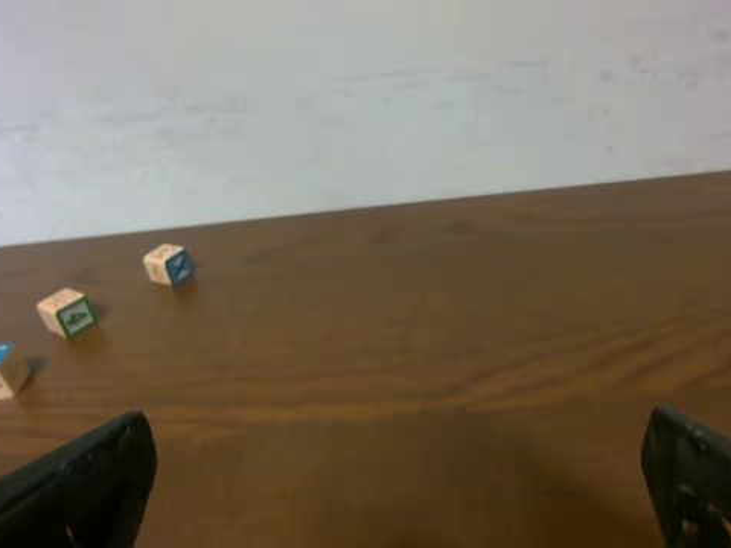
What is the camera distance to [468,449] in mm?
293

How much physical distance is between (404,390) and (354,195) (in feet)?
1.087

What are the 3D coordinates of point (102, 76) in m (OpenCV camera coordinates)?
(-0.282, -0.212, 0.540)

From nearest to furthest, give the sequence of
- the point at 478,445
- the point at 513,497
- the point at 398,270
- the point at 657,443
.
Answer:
the point at 657,443
the point at 513,497
the point at 478,445
the point at 398,270

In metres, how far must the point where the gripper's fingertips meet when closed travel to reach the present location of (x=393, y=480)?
0.204

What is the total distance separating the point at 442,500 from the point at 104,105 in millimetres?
538

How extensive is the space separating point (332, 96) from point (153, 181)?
0.241 metres

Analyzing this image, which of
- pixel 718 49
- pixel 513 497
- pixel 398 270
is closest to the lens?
pixel 513 497

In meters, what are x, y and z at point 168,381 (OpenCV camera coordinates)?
(-0.148, 0.081, 0.379)

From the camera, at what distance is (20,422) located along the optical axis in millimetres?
358

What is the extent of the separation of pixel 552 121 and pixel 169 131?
0.445 m

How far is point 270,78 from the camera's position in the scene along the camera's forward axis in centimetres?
54.6

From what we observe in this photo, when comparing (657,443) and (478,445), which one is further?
(478,445)

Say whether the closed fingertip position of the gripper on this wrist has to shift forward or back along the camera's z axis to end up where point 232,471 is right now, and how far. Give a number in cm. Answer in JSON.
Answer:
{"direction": "forward", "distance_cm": 20.6}

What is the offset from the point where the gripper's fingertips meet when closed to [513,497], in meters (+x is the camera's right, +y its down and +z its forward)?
(0.076, 0.086, 0.167)

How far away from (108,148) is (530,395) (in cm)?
53.2

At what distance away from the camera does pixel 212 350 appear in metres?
0.406

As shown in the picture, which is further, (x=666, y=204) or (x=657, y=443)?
(x=666, y=204)

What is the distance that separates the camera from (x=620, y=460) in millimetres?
272

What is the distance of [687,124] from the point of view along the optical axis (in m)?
0.573

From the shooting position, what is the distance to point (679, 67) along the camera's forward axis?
1.775 feet

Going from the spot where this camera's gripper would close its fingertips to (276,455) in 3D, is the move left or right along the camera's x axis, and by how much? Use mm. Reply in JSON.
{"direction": "left", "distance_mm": 59}

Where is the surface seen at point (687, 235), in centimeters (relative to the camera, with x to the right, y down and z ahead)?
(32.3, -3.9, 47.8)

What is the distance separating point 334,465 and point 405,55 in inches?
16.97

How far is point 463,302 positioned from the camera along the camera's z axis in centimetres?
42.5

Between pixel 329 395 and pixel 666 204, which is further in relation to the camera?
pixel 666 204

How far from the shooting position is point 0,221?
62.9 centimetres
